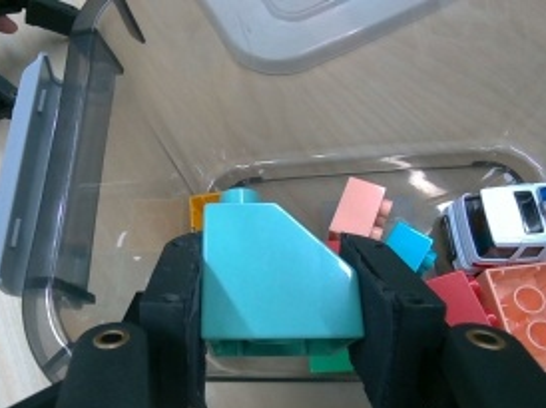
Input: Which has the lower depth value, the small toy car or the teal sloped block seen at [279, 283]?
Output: teal sloped block
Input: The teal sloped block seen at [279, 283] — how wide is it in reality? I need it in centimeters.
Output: 3.1
